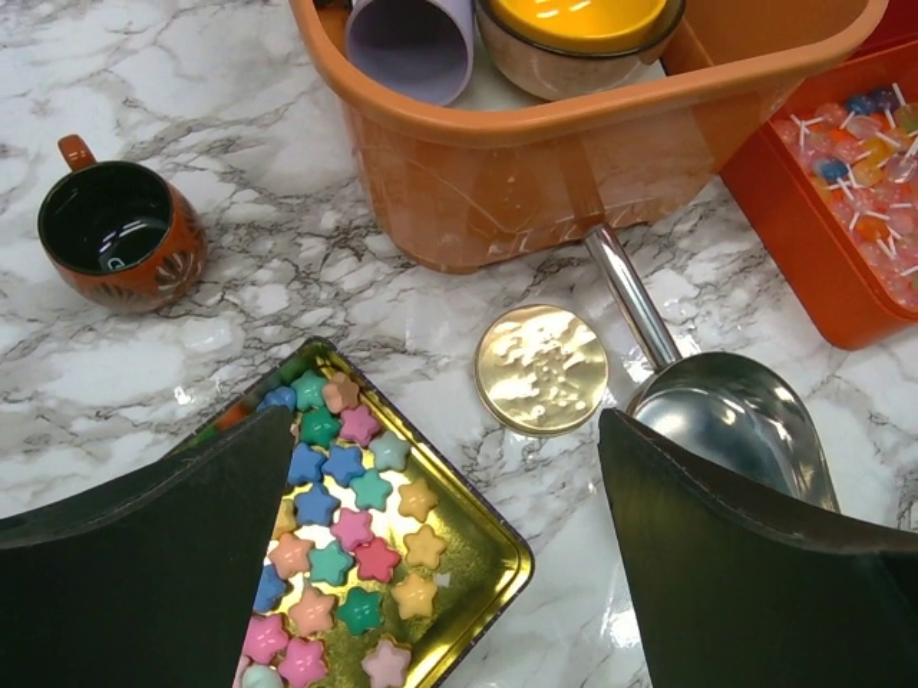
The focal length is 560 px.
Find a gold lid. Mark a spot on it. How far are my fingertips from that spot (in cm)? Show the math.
Where the fingertips would meet: pixel (438, 421), depth ~ 14.9 cm
Gold lid: pixel (540, 357), depth ~ 35.2 cm
Ahead = object depth - fingertip depth = 35.2 - 14.9 = 20.3 cm
Right of the fingertips ~ 5.5 cm
Down from the fingertips ~ -1.5 cm
Total distance = sqrt(ahead**2 + right**2 + down**2) = sqrt(20.3**2 + 5.5**2 + (-1.5)**2) = 21.1 cm
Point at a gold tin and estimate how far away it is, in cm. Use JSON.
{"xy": [482, 572], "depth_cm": 30.4}
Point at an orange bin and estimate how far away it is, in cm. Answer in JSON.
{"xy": [469, 189], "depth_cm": 26.3}
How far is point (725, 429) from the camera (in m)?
0.351
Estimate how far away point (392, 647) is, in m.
0.282
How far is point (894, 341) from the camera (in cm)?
38.5
